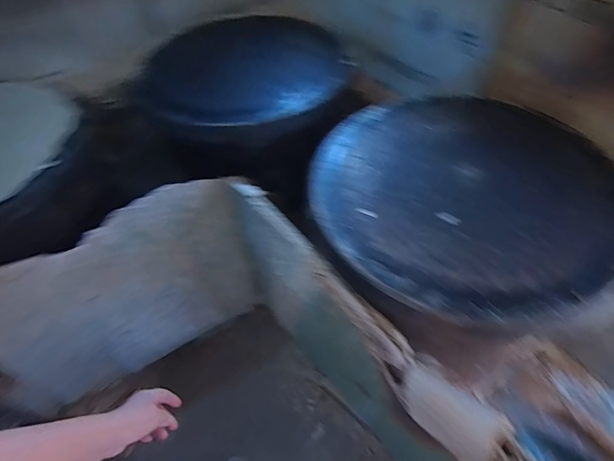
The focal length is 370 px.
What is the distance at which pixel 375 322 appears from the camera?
0.740 metres

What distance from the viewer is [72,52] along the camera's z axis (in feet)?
4.871

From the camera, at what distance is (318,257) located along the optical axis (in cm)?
81.3

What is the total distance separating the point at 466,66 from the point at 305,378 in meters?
1.197

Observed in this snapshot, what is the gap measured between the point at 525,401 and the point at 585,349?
27.1 centimetres

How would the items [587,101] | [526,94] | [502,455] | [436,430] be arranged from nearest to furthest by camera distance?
1. [502,455]
2. [436,430]
3. [587,101]
4. [526,94]

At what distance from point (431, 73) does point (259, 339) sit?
1155 mm

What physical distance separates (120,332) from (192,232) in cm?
39.7

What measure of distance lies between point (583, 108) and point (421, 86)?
0.490 metres

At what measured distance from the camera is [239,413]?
1291 mm

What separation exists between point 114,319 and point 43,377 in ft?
0.840

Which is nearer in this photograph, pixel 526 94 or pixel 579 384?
pixel 526 94

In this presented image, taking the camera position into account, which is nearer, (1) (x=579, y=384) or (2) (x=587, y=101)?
(2) (x=587, y=101)

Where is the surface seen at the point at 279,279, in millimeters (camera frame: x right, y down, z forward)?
(-82, 150, 1134)

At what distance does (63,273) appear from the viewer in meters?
0.938

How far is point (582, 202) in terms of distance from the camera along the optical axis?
693 millimetres

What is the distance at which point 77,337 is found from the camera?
1.085 meters

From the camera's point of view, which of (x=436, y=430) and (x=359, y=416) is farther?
(x=359, y=416)

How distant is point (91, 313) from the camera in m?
1.053

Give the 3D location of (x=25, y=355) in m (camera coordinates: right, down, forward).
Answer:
(-0.750, 0.336, 1.032)

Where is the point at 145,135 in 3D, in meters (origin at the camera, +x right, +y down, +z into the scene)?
(-0.467, -0.276, 1.097)

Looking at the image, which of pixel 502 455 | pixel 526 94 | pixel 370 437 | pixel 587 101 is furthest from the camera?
pixel 370 437

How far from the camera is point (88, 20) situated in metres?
1.436
